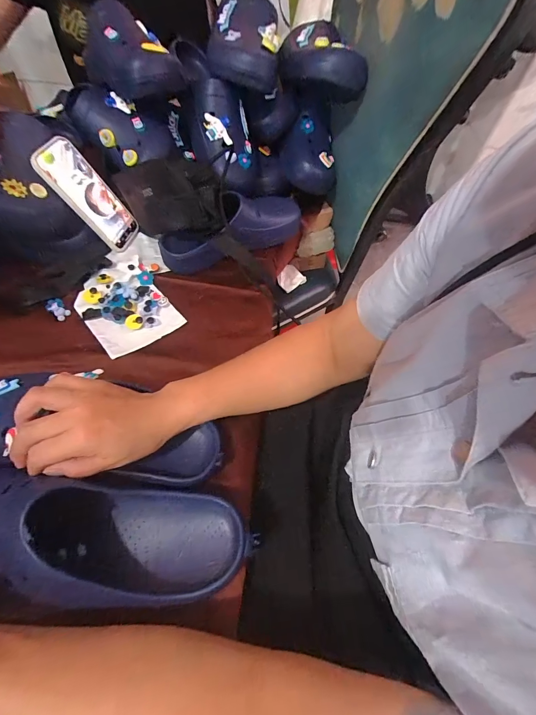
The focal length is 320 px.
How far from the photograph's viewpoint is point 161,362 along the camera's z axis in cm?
44.6

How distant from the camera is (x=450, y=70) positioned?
0.422m

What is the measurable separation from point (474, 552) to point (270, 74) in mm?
677

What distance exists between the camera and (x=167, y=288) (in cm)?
52.4

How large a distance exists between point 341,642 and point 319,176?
70.8cm

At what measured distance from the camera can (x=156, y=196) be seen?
52.2 centimetres

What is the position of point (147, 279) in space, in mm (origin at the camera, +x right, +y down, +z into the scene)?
(-197, -127, 528)

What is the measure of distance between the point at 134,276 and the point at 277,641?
51.0cm

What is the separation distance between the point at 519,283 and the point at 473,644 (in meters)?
0.192

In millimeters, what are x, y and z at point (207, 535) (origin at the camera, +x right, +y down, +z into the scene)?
(-59, 174, 315)

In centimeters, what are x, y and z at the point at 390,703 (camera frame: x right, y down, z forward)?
(7.3, 20.6, 19.2)

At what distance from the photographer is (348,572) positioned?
33.5 cm

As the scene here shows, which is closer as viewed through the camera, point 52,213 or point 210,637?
point 210,637

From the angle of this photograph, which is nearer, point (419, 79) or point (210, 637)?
point (210, 637)

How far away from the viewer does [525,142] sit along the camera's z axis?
0.198 metres

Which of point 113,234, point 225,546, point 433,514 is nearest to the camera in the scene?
point 433,514

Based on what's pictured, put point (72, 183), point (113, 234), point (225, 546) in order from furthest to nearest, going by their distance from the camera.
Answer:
point (113, 234)
point (72, 183)
point (225, 546)

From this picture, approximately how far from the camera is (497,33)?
1.249ft

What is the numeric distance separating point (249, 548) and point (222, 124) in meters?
0.620

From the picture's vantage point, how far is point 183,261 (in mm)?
523

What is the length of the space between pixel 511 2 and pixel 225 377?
52.4 cm

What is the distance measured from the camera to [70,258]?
521 mm

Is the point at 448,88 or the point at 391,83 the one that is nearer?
the point at 448,88
